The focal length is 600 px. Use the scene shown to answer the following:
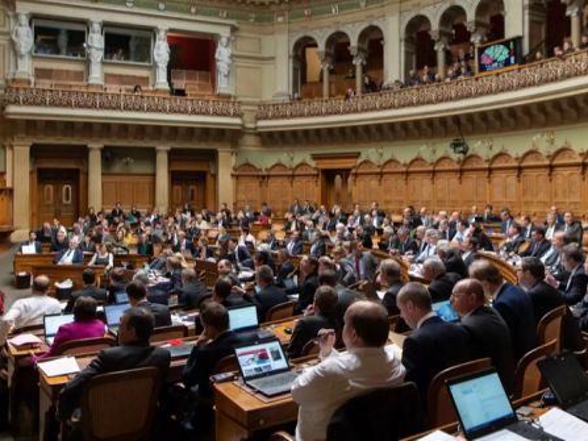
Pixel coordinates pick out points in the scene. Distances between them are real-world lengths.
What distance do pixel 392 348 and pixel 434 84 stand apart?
53.0ft

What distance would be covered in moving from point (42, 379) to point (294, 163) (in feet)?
63.6

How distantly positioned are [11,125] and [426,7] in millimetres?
14610

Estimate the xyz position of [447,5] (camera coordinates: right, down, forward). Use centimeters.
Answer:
(515, -717, 1989)

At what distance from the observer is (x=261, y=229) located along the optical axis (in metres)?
19.2

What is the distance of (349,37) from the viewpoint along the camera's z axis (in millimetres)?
22616

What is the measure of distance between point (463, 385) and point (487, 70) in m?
16.0

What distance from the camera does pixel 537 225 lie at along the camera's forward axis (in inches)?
423

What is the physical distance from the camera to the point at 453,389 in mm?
2647

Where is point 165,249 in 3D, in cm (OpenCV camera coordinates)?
(-283, 64, 1329)

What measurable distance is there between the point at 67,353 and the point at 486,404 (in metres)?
3.22

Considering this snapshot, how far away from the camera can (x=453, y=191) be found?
19.0 m

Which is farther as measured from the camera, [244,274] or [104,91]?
[104,91]

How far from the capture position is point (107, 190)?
72.7ft

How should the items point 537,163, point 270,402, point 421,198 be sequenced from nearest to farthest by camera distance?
point 270,402, point 537,163, point 421,198

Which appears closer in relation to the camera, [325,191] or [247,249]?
[247,249]

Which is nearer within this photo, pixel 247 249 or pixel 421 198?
pixel 247 249

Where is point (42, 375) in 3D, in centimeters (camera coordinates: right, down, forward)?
(-175, 109, 425)

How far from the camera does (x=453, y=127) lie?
61.9 feet

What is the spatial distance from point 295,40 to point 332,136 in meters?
4.36

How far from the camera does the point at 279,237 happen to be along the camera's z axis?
18.1m

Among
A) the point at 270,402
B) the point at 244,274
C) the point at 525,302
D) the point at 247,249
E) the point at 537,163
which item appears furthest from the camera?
the point at 537,163

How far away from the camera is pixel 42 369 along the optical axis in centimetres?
431
